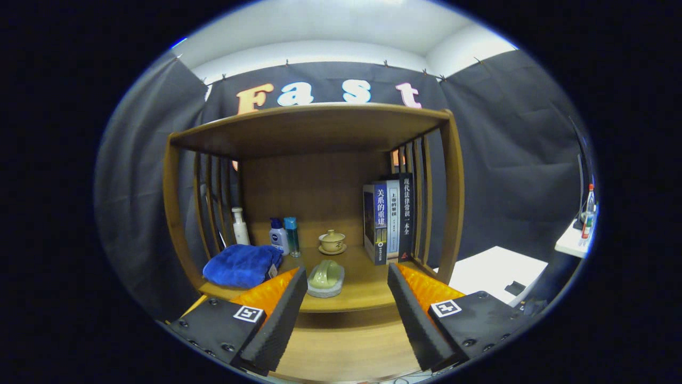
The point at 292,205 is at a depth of 610mm.
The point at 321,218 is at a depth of 624mm.
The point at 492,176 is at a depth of 906mm.
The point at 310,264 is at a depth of 483mm.
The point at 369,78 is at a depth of 841mm.
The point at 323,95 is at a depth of 809mm.
